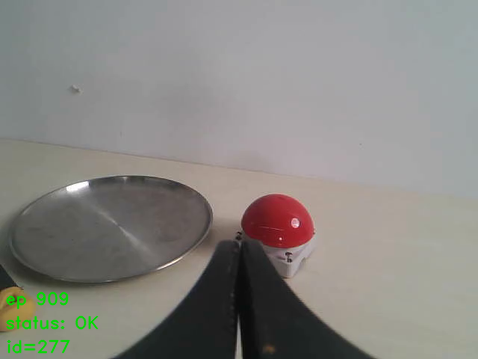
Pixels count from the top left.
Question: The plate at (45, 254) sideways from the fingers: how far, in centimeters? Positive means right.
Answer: -22.6

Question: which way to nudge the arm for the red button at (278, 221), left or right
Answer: right

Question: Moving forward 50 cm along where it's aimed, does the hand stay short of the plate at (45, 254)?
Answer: No.

